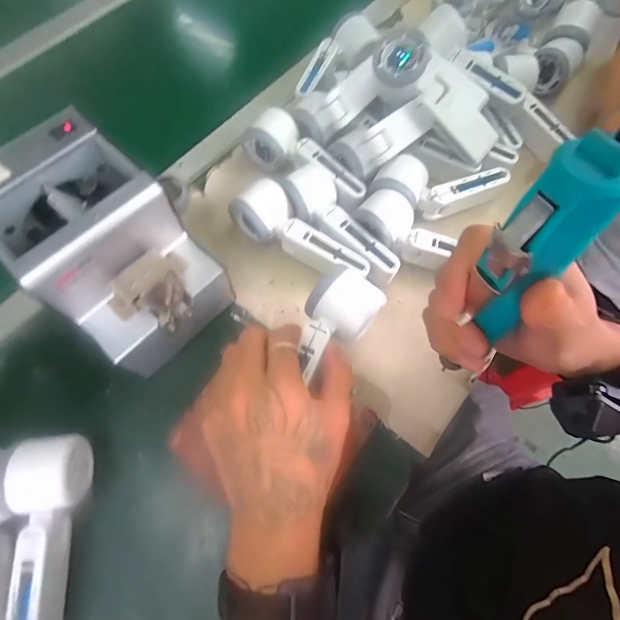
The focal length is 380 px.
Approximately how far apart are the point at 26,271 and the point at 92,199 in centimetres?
13.2

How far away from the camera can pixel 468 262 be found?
205 mm

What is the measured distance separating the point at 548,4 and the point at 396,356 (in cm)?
55.8

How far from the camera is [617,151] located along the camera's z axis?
5.30 inches

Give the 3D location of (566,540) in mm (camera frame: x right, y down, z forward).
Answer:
(251, 227, 371)

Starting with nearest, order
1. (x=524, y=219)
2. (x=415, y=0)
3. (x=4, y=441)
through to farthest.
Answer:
1. (x=524, y=219)
2. (x=4, y=441)
3. (x=415, y=0)

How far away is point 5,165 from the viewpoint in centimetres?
29.4

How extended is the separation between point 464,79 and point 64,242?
44.8cm

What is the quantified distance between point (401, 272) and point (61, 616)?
1.415 feet

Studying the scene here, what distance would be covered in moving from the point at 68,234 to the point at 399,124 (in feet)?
1.131

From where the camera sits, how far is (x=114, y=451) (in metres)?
0.359

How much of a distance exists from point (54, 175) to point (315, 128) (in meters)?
0.279

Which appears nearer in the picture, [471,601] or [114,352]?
[114,352]

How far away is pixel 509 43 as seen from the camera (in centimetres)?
54.3

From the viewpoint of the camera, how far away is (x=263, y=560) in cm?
22.5

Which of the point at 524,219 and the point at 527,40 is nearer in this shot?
the point at 524,219

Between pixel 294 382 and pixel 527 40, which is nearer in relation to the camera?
pixel 294 382

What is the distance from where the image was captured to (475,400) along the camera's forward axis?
0.496 metres

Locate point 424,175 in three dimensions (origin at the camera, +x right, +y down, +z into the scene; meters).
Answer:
(0.130, -0.153, 0.429)

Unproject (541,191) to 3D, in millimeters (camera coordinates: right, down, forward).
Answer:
(90, -46, 147)

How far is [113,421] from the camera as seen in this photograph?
0.365 m

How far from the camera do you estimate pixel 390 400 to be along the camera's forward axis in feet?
1.254

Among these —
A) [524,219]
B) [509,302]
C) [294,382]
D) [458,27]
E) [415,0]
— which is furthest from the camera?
[415,0]
